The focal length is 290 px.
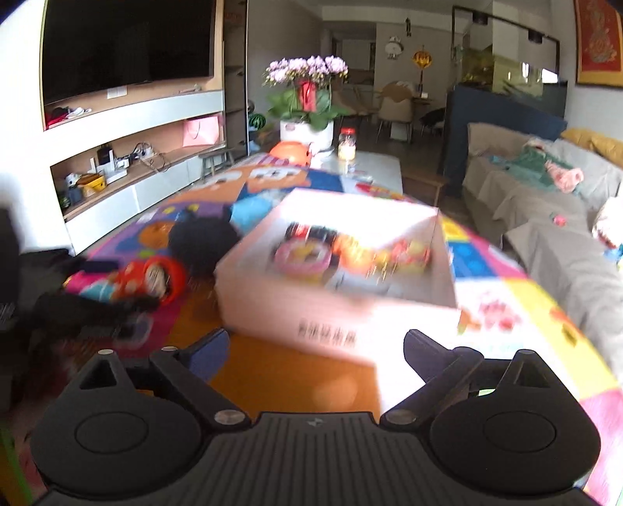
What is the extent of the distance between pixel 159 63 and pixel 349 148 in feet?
5.268

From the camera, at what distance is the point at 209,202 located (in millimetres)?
471

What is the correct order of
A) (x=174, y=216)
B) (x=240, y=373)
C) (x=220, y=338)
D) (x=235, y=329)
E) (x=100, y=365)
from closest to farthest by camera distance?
(x=100, y=365)
(x=220, y=338)
(x=240, y=373)
(x=235, y=329)
(x=174, y=216)

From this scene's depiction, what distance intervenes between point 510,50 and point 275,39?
9.387 ft

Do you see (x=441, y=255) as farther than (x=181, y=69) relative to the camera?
No

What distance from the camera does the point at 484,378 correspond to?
71mm

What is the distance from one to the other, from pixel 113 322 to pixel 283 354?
14.4 centimetres

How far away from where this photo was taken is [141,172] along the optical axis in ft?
5.440

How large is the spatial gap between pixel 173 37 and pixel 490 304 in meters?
2.485

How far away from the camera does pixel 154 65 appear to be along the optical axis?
1.471 m

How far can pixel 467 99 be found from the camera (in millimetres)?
1608

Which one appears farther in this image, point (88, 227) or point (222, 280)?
point (88, 227)

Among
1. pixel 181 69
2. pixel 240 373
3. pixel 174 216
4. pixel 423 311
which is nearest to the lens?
pixel 423 311

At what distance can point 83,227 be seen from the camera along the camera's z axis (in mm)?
1266

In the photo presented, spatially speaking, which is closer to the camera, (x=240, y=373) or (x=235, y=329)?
(x=240, y=373)

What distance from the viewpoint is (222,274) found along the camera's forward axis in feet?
0.745

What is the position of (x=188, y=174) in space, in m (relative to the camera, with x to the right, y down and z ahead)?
(-0.991, -0.687, 2.033)

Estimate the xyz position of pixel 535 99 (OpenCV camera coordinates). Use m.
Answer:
(1.710, -1.272, 1.486)

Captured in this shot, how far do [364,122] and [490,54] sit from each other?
269.2 centimetres

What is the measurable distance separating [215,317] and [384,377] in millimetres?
168

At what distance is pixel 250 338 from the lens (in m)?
0.252

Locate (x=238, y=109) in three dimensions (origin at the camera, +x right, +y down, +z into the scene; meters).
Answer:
(-0.769, -1.520, 2.521)

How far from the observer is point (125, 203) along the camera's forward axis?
60.34 inches
